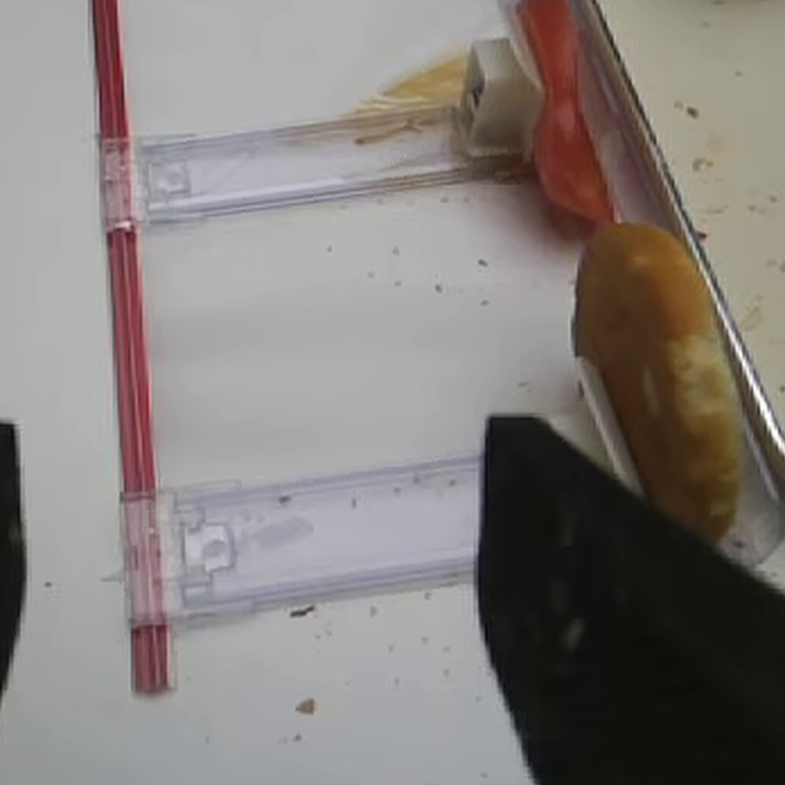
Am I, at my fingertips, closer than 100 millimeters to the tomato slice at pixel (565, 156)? no
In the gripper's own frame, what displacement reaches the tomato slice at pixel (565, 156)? right 99 millimeters; down 29 millimeters; forward 220 millimeters
